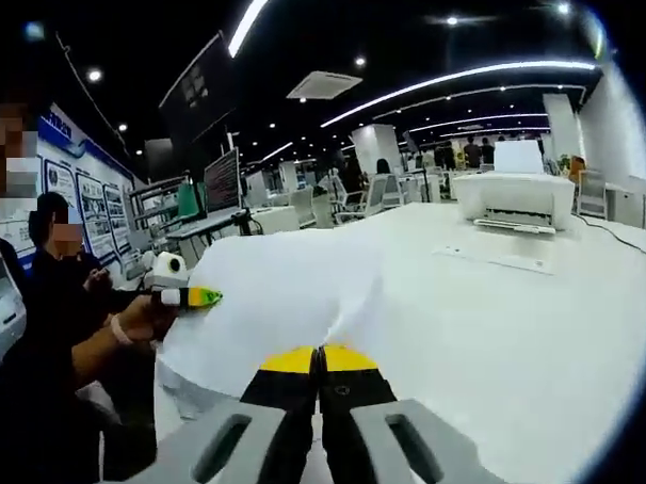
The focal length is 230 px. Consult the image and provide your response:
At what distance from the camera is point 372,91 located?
368.6 centimetres

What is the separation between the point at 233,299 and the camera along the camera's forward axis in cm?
26.0

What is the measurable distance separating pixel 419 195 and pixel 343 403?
3.875 m

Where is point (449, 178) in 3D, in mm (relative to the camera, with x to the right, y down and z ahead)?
(3036, -1532, 4629)

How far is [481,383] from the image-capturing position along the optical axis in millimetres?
139

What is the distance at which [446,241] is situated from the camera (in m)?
0.508

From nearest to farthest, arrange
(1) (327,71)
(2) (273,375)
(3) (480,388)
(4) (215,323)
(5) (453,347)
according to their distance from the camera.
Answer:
(2) (273,375)
(3) (480,388)
(5) (453,347)
(4) (215,323)
(1) (327,71)

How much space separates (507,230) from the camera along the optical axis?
18.68 inches

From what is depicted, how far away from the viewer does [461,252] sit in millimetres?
428

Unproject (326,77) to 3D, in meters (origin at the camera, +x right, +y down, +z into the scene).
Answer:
(0.068, -2.316, 2.532)

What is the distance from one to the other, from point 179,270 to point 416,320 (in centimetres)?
37.6

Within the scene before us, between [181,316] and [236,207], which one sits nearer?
[181,316]

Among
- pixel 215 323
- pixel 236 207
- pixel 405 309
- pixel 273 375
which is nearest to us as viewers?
pixel 273 375

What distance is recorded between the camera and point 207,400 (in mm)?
178

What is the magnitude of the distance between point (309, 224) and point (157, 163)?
6.884 feet

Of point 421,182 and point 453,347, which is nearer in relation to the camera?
point 453,347

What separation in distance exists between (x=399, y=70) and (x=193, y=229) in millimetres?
3991

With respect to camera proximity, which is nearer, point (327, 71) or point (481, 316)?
point (481, 316)

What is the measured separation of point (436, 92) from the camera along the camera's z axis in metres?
3.718

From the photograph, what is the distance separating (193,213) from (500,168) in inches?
73.59

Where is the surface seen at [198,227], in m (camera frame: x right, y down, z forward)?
(-0.426, -0.051, 0.686)

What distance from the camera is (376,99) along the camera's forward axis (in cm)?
377.9

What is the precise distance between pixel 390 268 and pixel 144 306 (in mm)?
458
